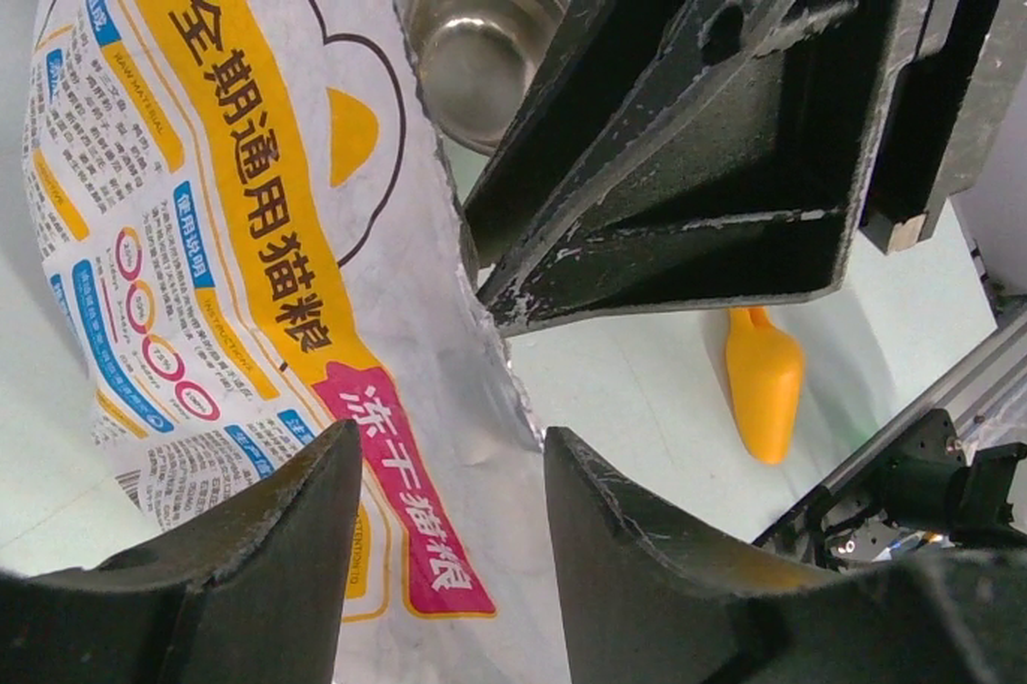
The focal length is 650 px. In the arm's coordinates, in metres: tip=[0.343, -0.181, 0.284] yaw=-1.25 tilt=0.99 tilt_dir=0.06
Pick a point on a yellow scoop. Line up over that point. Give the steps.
Yellow scoop: at (762, 352)
Spot straight below the gripper: (417, 432)
Offset right in the picture ≈ 0.357 m
Offset up in the picture ≈ 0.041 m
Picture right, in the arm's axes = (cos(yaw), sin(yaw)) = (cos(-1.25), sin(-1.25)) = (0.315, -0.949)
Picture up, in the arm's axes = (-sin(yaw), cos(yaw)) = (0.949, 0.315)
Move = offset right * picture right + offset up * picture up = 0.357 * (0.315, -0.949) + 0.041 * (0.949, 0.315) = (0.151, -0.326) m
Goal = tip + move = (0.343, -0.181) + (0.151, -0.326) = (0.494, -0.507) m
Length of the move = sqrt(0.151^2 + (-0.326)^2) = 0.359 m
Already lined up (within 0.02 m)? 0.359 >= 0.02, so no
